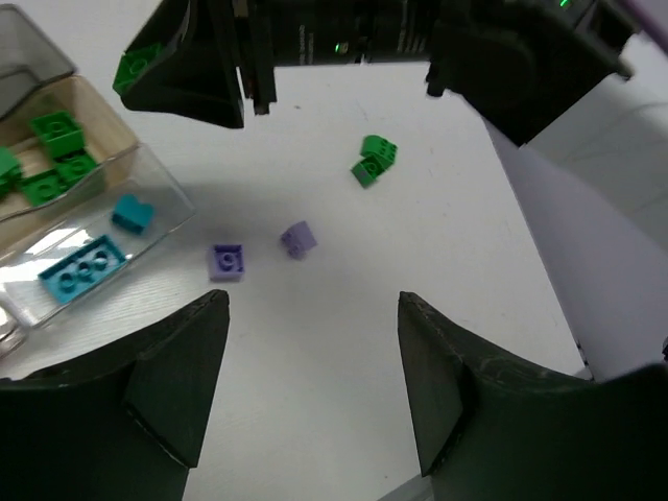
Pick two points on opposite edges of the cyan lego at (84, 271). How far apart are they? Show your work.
True size ~ 3.3 cm
Edges: (72, 252), (93, 285)
Apparent size = sqrt((93 - 72)**2 + (285 - 252)**2) = 39 px
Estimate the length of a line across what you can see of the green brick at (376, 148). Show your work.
True size ~ 5.2 cm
Edges: (363, 140), (394, 160)
Apparent size = sqrt((394 - 363)**2 + (160 - 140)**2) = 37 px
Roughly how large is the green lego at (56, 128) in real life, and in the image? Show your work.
True size ~ 3.8 cm
Edges: (51, 114), (65, 153)
Apparent size = sqrt((65 - 51)**2 + (153 - 114)**2) = 41 px
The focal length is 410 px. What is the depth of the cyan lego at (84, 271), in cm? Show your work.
Depth = focal length * true size / apparent size = 410 * 3.3 / 39 = 34.7 cm
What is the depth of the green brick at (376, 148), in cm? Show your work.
Depth = focal length * true size / apparent size = 410 * 5.2 / 37 = 57.6 cm
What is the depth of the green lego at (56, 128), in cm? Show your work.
Depth = focal length * true size / apparent size = 410 * 3.8 / 41 = 38.0 cm
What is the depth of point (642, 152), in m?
0.20
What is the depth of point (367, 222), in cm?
54.6
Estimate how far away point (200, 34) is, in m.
0.22
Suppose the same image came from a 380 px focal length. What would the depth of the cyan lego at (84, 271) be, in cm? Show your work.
Depth = focal length * true size / apparent size = 380 * 3.3 / 39 = 32.2 cm
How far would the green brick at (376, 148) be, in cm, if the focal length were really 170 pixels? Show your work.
Depth = focal length * true size / apparent size = 170 * 5.2 / 37 = 23.9 cm
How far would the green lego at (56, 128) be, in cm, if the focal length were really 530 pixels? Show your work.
Depth = focal length * true size / apparent size = 530 * 3.8 / 41 = 49.1 cm
